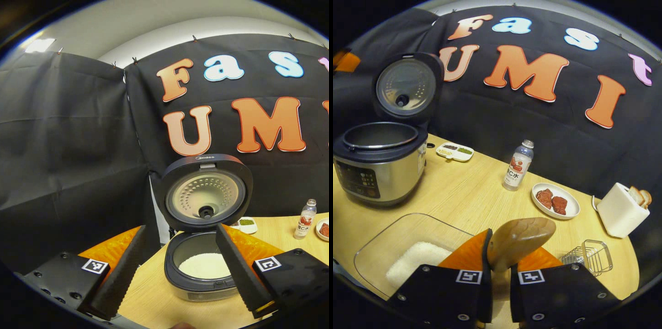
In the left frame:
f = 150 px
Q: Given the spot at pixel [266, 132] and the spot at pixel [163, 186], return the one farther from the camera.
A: the spot at pixel [266, 132]
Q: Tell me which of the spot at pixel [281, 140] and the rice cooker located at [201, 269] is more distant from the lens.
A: the spot at pixel [281, 140]
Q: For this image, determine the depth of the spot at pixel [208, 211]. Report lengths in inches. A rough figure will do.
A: 15 inches
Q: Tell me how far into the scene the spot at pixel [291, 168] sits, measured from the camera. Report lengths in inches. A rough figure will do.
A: 20 inches
